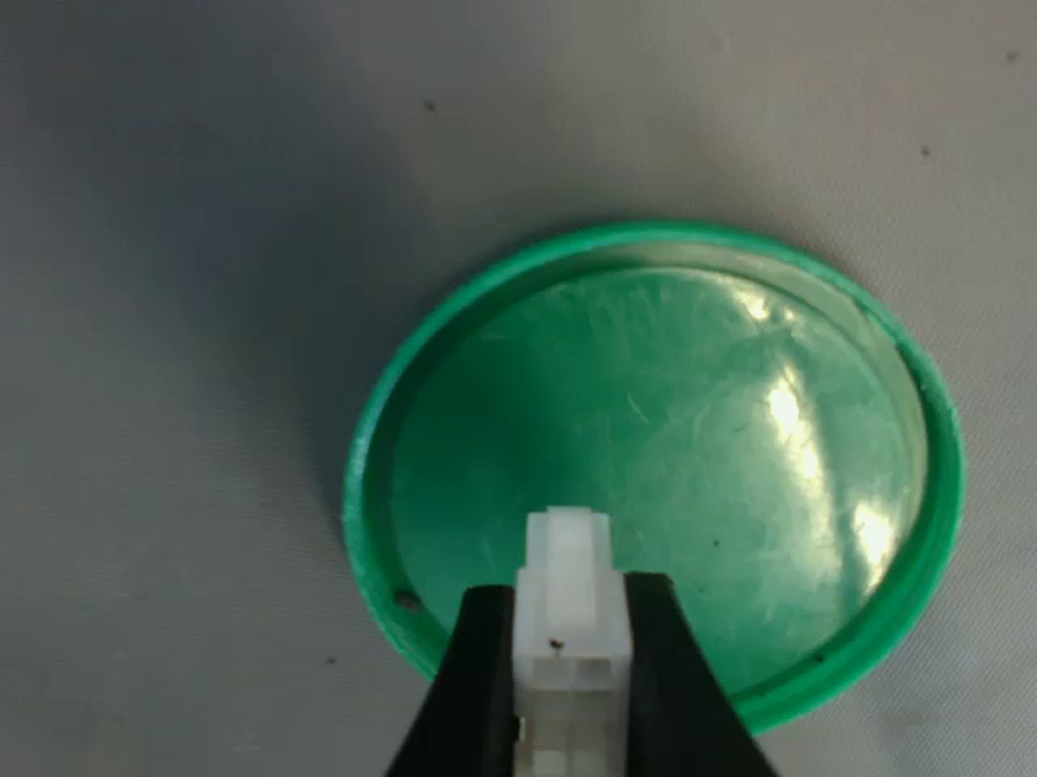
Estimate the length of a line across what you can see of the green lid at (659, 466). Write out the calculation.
Physical size ≈ 8.7 cm
Edge pixels: (364, 415), (959, 518)
Size in pixels = √((959 - 364)² + (518 - 415)²) = 604 px
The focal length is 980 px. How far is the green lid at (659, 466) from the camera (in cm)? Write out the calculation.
Depth = focal length · physical size / size in pixels = 980 · 8.7 / 604 = 14.1 cm
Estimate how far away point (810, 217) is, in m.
0.131
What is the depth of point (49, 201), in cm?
12.8
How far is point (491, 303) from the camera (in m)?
0.132
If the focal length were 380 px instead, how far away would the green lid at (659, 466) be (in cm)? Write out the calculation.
Depth = focal length · physical size / size in pixels = 380 · 8.7 / 604 = 5.5 cm
